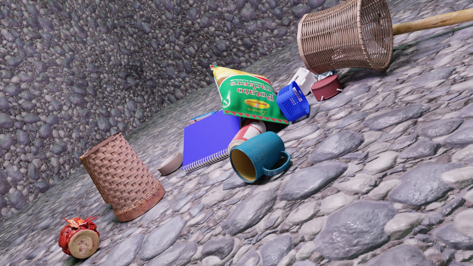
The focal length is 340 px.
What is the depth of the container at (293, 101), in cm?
95.6
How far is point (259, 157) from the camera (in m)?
0.680
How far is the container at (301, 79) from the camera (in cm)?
115.9
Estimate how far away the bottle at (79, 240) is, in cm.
85.6
